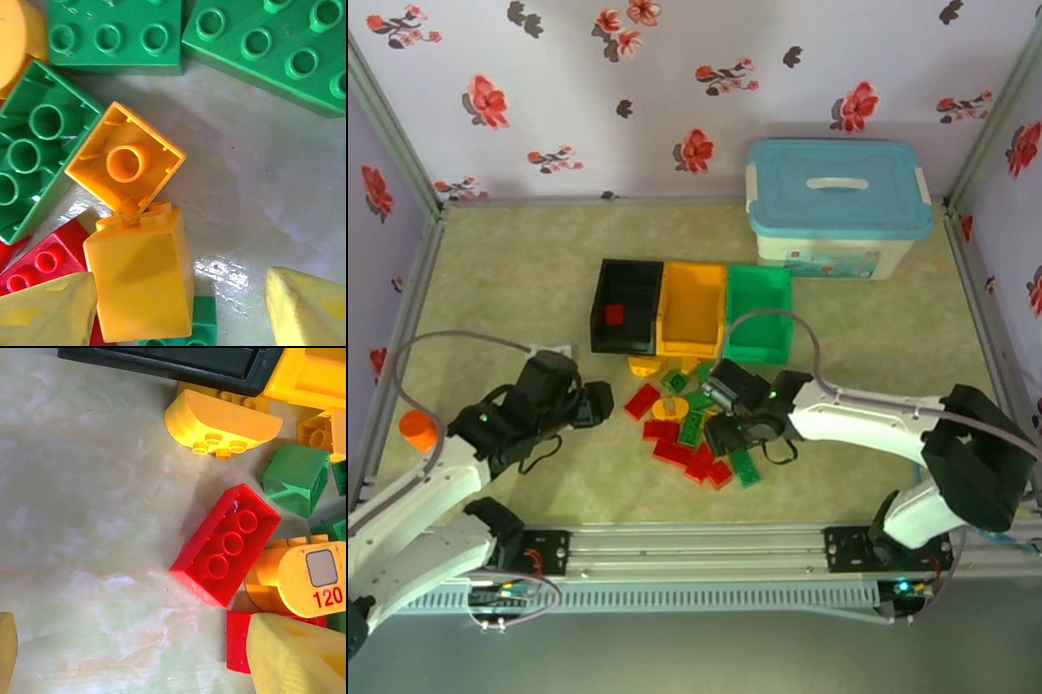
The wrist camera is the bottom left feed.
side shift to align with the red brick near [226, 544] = 5.2 centimeters to the right
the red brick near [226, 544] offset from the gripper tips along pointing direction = 9.3 centimeters
